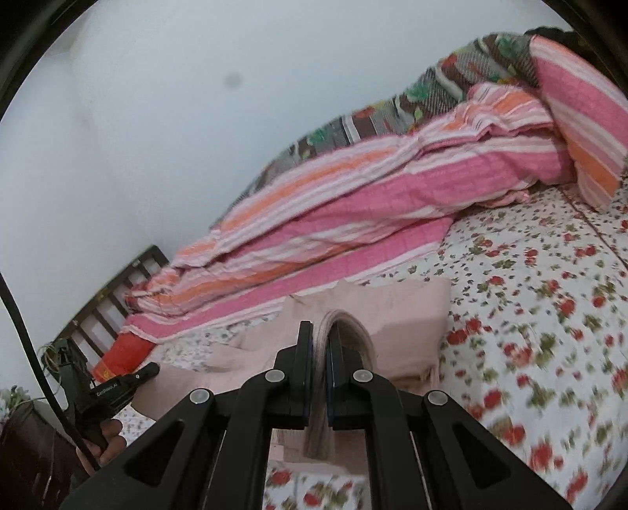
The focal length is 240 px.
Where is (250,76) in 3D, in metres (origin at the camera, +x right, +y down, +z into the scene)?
(-0.216, -0.603, 0.566)

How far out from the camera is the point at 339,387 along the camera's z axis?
0.076 m

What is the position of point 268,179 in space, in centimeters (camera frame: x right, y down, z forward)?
(-13.0, -22.6, 58.7)

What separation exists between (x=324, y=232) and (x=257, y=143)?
47.5 cm

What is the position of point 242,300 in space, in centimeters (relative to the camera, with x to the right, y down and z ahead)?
(-20.2, 8.8, 61.4)

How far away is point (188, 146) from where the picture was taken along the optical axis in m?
0.797

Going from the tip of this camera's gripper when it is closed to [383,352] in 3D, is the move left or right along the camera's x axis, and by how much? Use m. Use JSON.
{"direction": "right", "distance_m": 0.065}

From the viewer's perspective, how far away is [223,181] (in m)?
0.849

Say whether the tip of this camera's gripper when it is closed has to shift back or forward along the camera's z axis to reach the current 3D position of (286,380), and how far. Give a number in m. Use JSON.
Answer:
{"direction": "back", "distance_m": 0.052}

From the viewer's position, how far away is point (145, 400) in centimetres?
22.3

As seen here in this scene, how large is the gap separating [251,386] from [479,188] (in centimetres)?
42.8

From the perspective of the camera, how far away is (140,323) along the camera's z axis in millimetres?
808

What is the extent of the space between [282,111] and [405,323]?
2.188 ft

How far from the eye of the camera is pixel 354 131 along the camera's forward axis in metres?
0.493

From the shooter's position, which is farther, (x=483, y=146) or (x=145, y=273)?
(x=145, y=273)

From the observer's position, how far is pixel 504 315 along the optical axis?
193 mm

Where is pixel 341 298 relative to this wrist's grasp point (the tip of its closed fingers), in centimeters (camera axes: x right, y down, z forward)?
(3.6, 1.6, 26.4)

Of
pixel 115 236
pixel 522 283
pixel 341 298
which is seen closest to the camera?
pixel 522 283

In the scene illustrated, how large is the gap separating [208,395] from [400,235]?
42.6cm

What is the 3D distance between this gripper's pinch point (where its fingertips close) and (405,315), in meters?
0.165

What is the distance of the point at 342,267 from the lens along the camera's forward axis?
470 millimetres

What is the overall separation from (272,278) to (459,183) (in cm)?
45.4

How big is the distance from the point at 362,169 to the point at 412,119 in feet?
0.636

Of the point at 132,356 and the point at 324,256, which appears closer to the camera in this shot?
the point at 324,256

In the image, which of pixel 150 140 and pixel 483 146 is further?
pixel 150 140

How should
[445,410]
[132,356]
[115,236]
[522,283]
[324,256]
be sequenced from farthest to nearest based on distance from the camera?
[115,236] → [132,356] → [324,256] → [522,283] → [445,410]

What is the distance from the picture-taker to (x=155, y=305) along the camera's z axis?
31.17 inches
